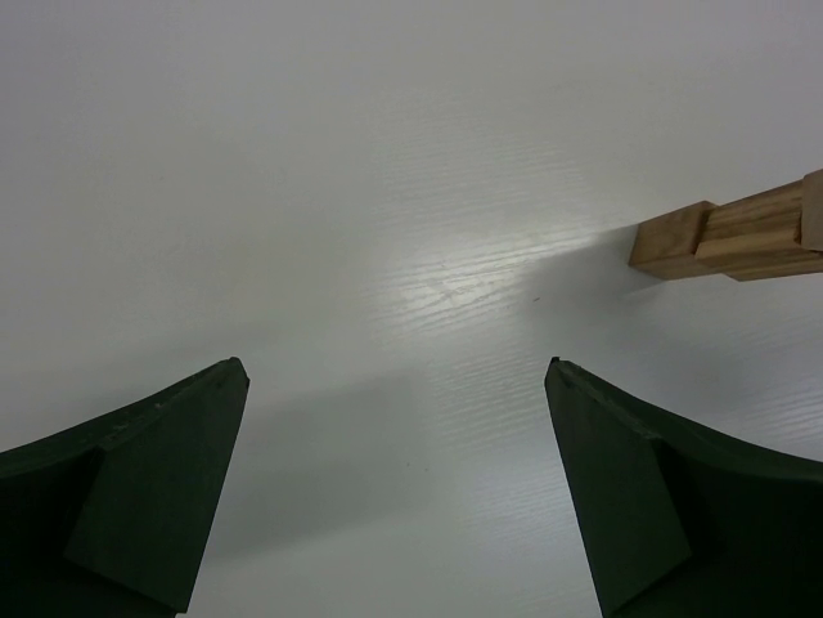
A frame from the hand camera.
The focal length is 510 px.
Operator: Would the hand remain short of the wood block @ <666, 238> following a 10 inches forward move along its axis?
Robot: no
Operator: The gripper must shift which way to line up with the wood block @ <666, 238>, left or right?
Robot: right
